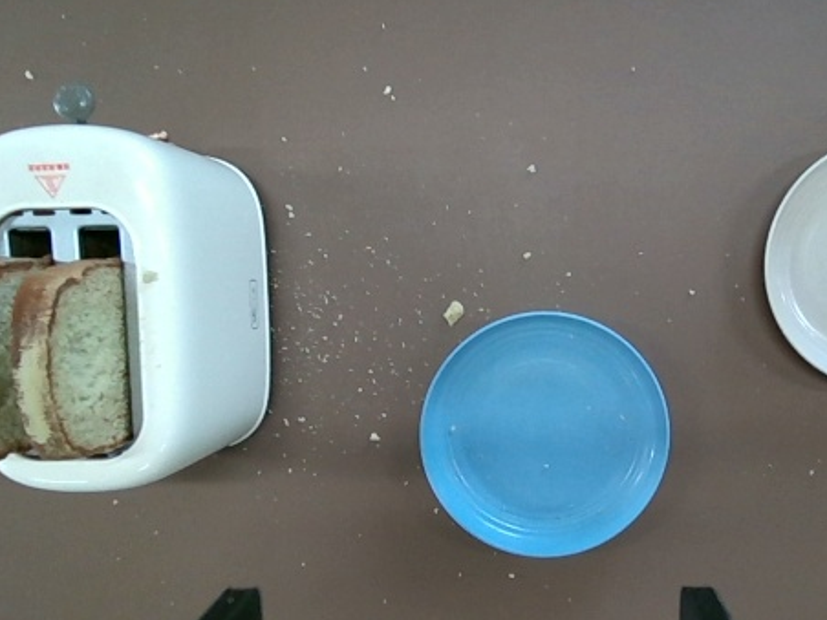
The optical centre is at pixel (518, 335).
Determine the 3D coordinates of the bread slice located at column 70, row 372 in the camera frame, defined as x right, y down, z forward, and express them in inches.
-9.3, 0.8, 14.6
